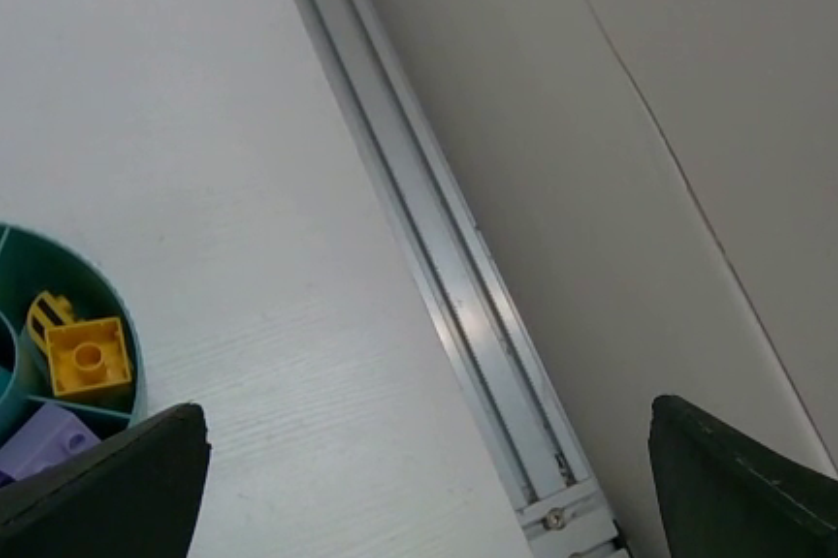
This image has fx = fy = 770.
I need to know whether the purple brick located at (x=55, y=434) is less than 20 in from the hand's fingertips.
Yes.
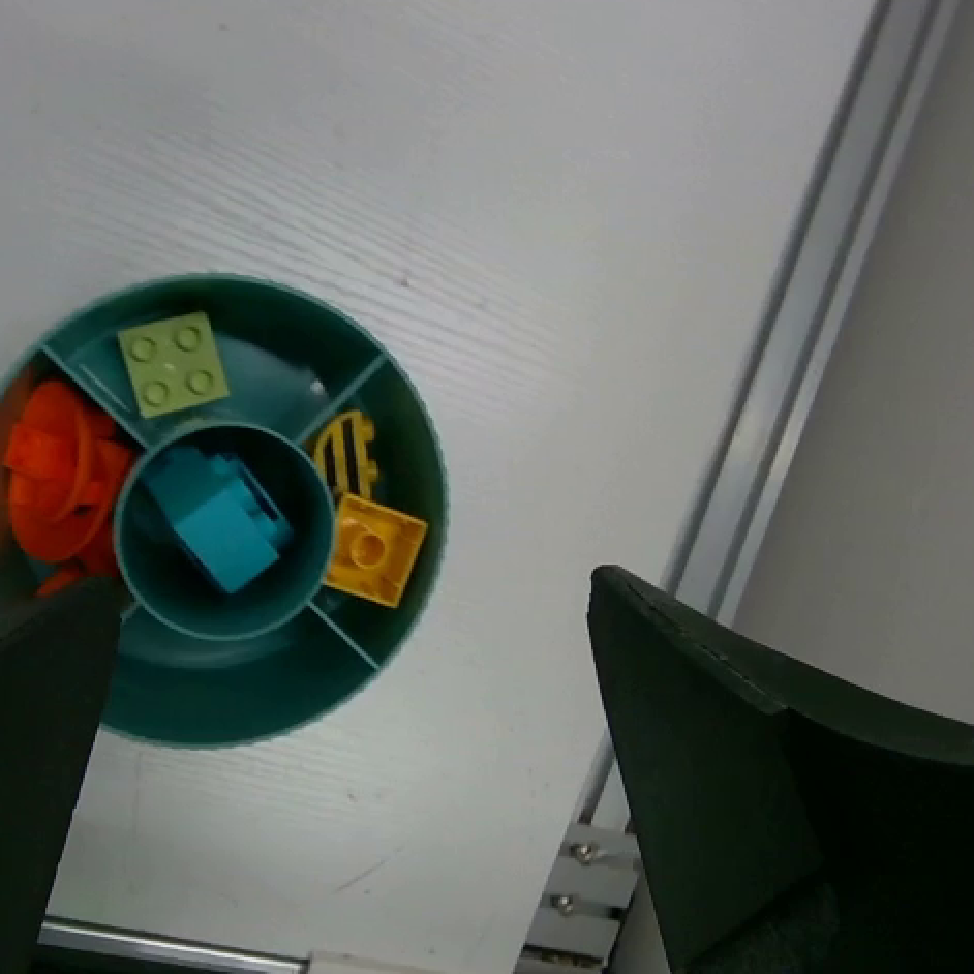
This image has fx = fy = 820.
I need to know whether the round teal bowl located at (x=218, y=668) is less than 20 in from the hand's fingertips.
Yes.
